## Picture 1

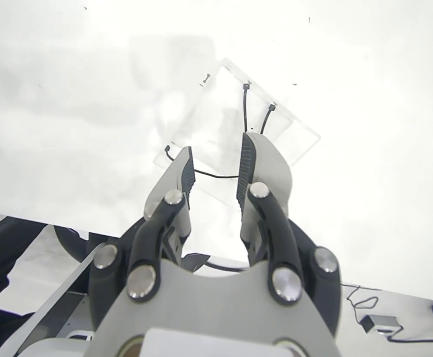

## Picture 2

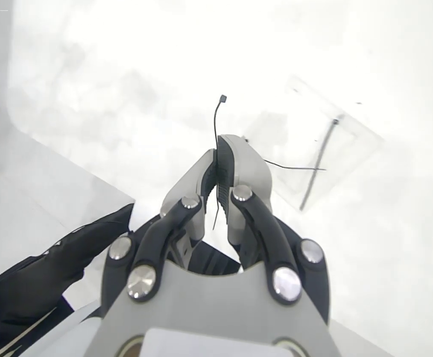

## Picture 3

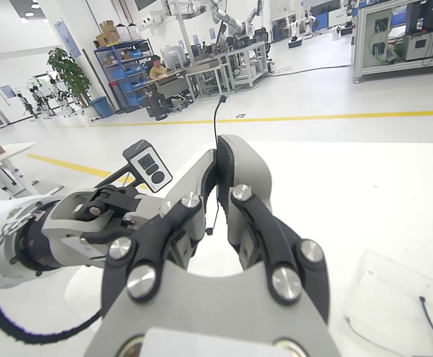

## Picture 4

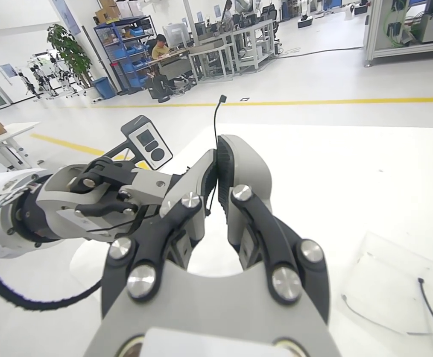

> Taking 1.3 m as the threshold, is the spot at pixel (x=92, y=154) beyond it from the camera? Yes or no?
Yes
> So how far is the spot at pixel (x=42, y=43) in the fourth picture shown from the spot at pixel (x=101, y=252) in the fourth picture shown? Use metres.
The distance is about 7.698 m.
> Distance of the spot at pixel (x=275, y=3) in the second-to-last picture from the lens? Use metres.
It's 4.511 m away.
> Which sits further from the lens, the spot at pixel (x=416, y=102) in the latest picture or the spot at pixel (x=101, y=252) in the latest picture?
My answer is the spot at pixel (x=416, y=102) in the latest picture.
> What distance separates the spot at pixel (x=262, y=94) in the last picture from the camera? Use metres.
Looks like 2.605 m.
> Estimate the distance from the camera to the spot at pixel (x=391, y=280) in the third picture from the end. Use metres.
It's roughly 0.214 m from the lens.
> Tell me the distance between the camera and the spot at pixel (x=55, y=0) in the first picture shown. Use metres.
Looks like 0.116 m.
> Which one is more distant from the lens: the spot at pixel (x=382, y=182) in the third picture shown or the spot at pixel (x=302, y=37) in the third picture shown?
The spot at pixel (x=302, y=37) in the third picture shown is further.
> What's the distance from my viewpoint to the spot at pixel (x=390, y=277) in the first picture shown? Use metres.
That's 0.310 m.
